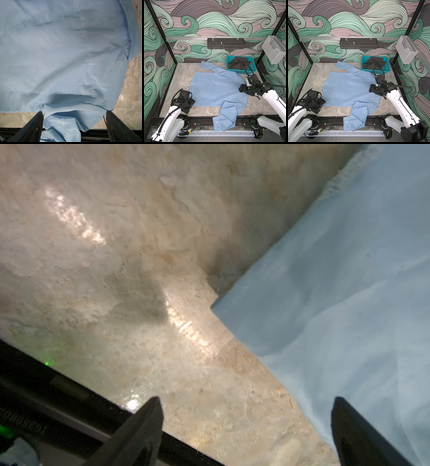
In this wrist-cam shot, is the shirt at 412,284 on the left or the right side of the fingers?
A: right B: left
A

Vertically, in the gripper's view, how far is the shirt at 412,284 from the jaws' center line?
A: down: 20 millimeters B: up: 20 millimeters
B

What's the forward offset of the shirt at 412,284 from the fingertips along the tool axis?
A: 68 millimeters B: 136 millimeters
A

